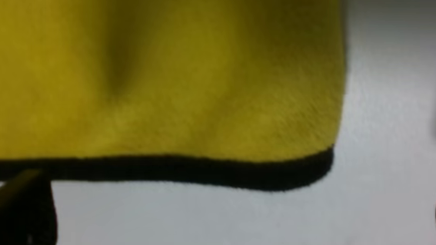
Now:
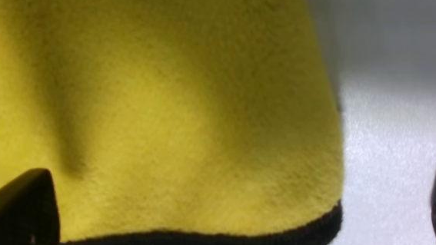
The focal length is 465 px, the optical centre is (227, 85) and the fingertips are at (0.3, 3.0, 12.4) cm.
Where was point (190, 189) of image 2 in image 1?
[206, 119]
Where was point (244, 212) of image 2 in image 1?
[253, 141]
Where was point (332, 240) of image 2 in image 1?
[322, 177]
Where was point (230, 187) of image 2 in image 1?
[245, 118]
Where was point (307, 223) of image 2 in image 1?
[305, 156]
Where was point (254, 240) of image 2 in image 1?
[258, 167]
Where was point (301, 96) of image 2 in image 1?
[317, 44]
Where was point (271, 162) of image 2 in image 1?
[283, 99]
